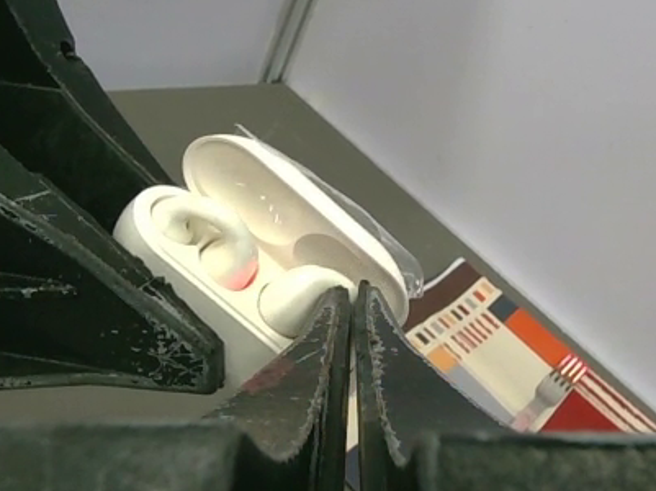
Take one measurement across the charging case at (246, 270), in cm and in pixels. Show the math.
Actual size ~ 3.9 cm
Edges: (195, 310), (335, 203)
Size in the image = sqrt((335 - 195)**2 + (310 - 203)**2) = 176 px
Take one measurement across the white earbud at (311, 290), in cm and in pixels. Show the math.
Actual size ~ 1.9 cm
Edges: (266, 320), (337, 274)
Size in the image = sqrt((337 - 266)**2 + (320 - 274)**2) = 85 px
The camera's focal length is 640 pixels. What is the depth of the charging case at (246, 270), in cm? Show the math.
Depth = focal length * actual size / size in the image = 640 * 3.9 / 176 = 14.2 cm
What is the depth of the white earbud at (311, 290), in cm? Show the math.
Depth = focal length * actual size / size in the image = 640 * 1.9 / 85 = 14.3 cm
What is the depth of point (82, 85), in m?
0.160
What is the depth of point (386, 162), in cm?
86.1
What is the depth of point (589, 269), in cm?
72.5
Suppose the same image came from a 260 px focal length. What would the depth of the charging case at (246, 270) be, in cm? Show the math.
Depth = focal length * actual size / size in the image = 260 * 3.9 / 176 = 5.8 cm
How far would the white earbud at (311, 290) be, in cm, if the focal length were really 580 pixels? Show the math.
Depth = focal length * actual size / size in the image = 580 * 1.9 / 85 = 13.0 cm
